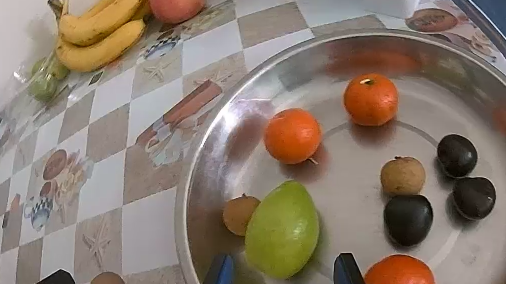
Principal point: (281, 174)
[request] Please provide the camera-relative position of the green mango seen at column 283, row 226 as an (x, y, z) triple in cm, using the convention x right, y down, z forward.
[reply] (0.1, 2.2, 15.5)
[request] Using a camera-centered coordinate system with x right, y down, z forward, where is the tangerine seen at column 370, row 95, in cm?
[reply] (5.5, -5.5, 18.0)
